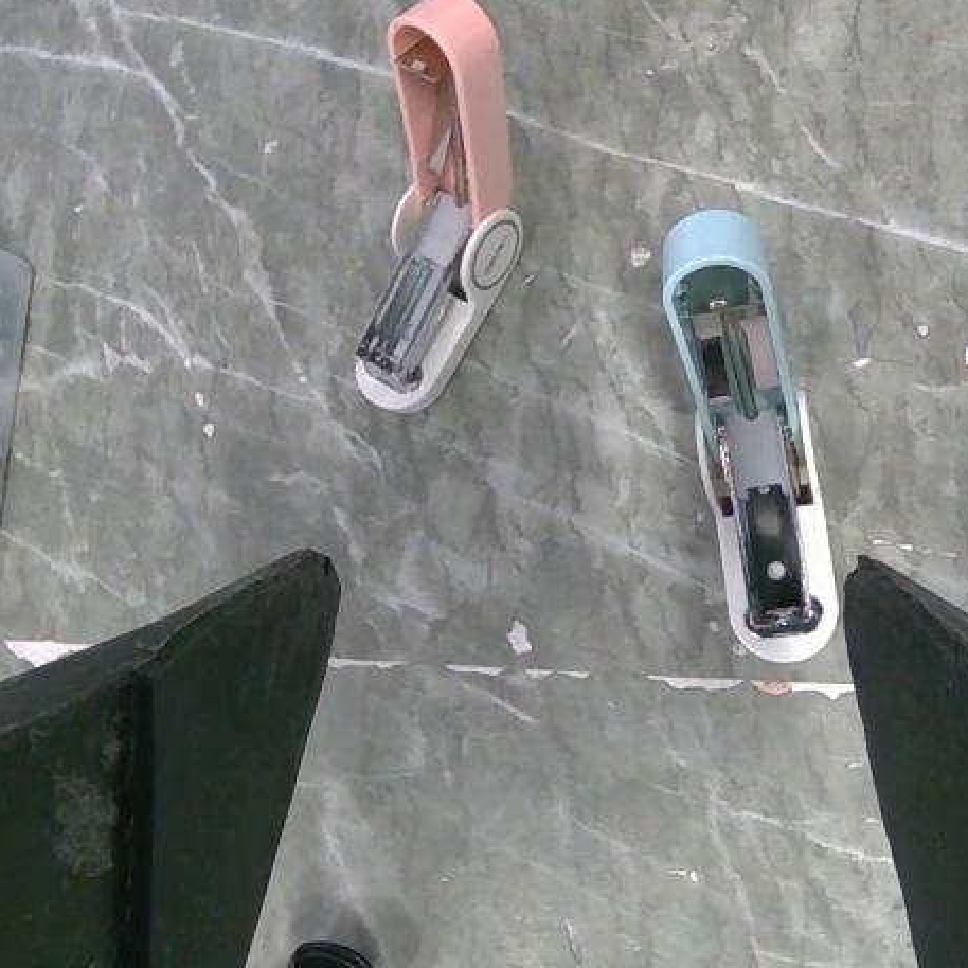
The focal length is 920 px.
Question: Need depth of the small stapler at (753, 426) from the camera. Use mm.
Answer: Approx. 218 millimetres

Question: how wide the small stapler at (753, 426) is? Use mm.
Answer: Approx. 28 millimetres

